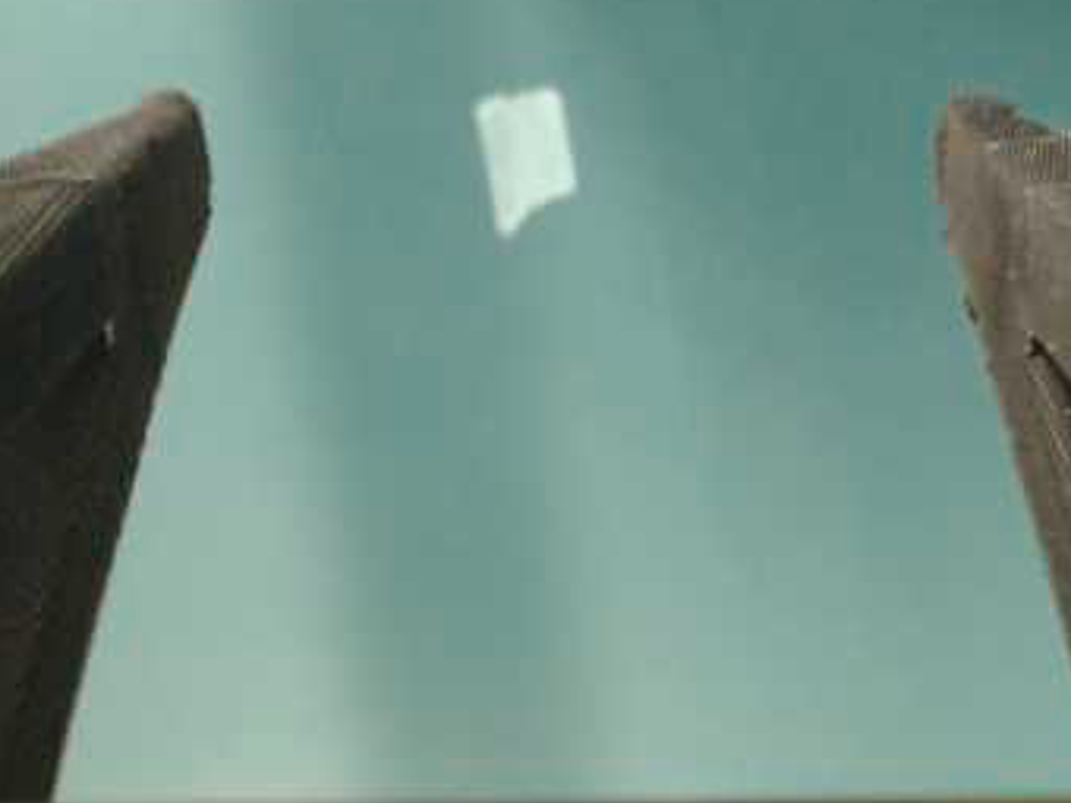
Width of the small white scrap please.
13 mm
Depth reading at the small white scrap?
293 mm
